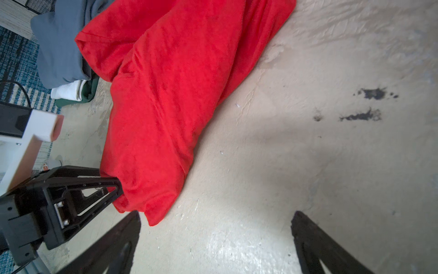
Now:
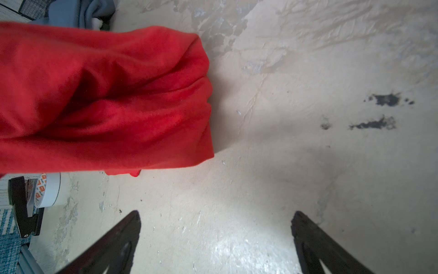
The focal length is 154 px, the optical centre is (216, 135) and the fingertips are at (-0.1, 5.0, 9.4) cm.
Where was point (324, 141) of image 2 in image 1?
[316, 132]
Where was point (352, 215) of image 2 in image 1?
[339, 199]
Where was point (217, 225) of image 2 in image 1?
[214, 211]
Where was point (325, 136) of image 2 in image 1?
[317, 127]
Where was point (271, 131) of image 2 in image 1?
[267, 122]
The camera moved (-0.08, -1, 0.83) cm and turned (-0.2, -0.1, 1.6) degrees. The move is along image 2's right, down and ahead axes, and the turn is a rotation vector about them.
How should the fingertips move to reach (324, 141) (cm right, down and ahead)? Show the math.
Match in image 1: (316, 132)
Lens distortion: small
Corrected for the turn = (316, 132) rotated by (0.2, 0.1, -1.6) degrees = (316, 129)
Parallax in y = 129 - 141 = -12 px
Pixels from centre = 129 - 135 = -6 px
Depth = (focal length * move down - pixels from centre * move ahead) / parallax = (154 * (-1) - (-6) * 0.83) / (-12) = (-154 - (-4.98)) / (-12) = -149.02 / (-12) = 12.4 cm
Right of the camera = (x - centre x) * depth / focal length = (324 - 216) * 12.4 / 154 = 8.7 cm
Down from the camera = (y - centre y) * depth / focal length = (141 - 135) * 12.4 / 154 = 0.5 cm
From the fingertips = (right, down, depth) - fingertips = (8.7, 0.5, 12.4) - (-0.1, 5.0, 9.4) = (8.8, -4.5, 3.0) cm
Would the fingertips close on that exact spot? no
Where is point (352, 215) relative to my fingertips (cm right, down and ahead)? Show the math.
Match in image 1: (339, 199)
Lens distortion: small
Corrected for the turn = (339, 199) rotated by (0.2, 0.1, -1.6) degrees = (341, 195)
Parallax in y = 195 - 215 = -20 px
Pixels from centre = 195 - 135 = 60 px
Depth = (focal length * move down - pixels from centre * move ahead) / parallax = (154 * (-1) - 60 * 0.83) / (-20) = (-154 - 49.8) / (-20) = -203.8 / (-20) = 10.2 cm
Right of the camera ~ 9.0 cm
Down from the camera ~ 5.0 cm
From the fingertips = (right, down, depth) - fingertips = (9.0, 5.0, 10.2) - (-0.1, 5.0, 9.4) = (9.1, 0.0, 0.8) cm
Would the fingertips close on that exact spot? no
